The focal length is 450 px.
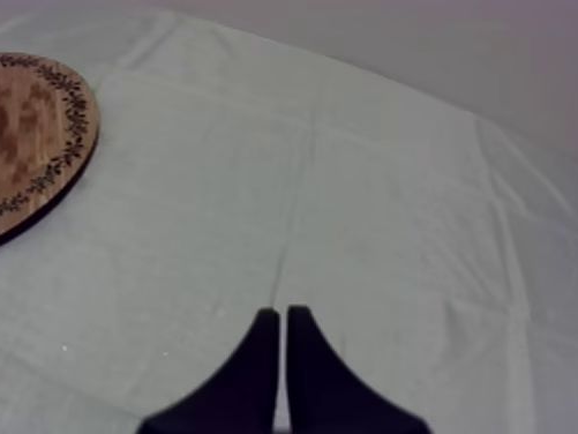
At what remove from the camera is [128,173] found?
0.367m

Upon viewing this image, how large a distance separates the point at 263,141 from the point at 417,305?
0.216 m

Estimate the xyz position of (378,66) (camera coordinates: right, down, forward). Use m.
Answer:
(0.127, -0.214, 0.602)

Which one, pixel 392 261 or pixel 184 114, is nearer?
pixel 392 261

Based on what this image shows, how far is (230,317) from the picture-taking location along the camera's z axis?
0.292 meters

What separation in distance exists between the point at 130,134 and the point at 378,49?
365mm

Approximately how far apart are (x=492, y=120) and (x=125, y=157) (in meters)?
0.509

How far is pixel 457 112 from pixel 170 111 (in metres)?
0.394

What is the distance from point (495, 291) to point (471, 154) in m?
0.219

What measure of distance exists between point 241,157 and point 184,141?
0.057 meters

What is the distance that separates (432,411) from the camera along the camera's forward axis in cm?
27.1

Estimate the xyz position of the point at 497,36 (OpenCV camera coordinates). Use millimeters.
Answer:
(284, -248, 531)

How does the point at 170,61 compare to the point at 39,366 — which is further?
the point at 170,61

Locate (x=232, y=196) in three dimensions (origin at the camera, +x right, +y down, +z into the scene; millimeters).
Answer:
(-47, -17, 375)

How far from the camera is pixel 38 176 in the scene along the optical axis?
13.00 inches

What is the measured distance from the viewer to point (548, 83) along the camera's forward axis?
1.808 ft

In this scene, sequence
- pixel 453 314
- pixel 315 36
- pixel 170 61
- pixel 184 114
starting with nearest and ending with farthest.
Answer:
pixel 453 314, pixel 184 114, pixel 170 61, pixel 315 36

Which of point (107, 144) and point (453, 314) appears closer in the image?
point (453, 314)

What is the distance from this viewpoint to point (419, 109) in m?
0.571

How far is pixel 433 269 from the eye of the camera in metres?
0.367

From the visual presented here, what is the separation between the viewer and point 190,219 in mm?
348

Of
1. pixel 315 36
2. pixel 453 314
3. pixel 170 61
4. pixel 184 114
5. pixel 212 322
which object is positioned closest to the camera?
pixel 212 322

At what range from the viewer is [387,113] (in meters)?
0.537
